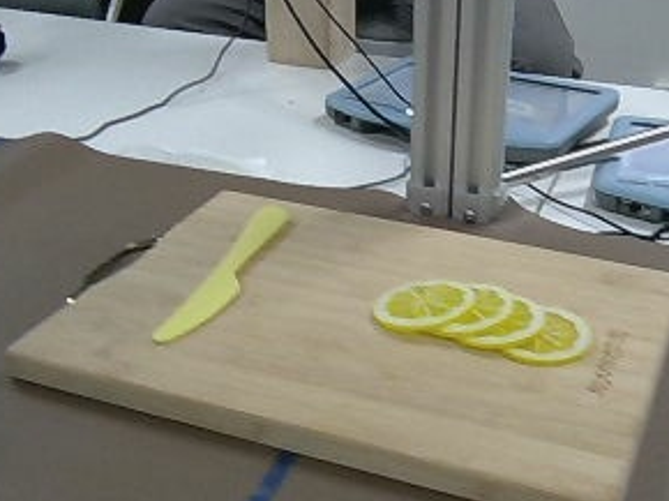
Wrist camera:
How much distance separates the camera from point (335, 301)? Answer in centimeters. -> 63.3
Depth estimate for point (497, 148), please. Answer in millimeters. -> 731
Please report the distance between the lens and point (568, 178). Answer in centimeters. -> 108.9
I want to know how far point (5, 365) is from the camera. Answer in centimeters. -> 60.2
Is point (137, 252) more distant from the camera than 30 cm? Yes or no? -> Yes
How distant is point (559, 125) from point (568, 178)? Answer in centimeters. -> 9.6
